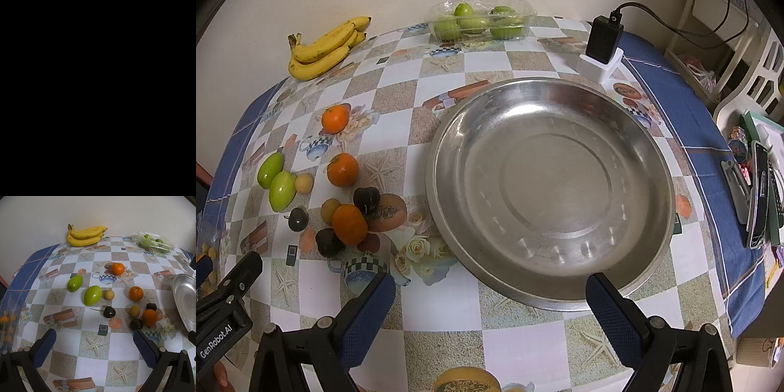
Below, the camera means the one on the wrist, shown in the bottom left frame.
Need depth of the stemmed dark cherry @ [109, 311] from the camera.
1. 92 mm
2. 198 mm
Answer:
2
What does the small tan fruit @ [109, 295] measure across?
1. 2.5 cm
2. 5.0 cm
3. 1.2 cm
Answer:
1
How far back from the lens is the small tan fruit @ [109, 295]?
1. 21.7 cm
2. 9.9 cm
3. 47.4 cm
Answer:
1
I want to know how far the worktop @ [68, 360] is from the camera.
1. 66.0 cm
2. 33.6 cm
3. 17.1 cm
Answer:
3
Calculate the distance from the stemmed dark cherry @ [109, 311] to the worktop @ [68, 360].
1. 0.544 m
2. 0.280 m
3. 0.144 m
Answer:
3
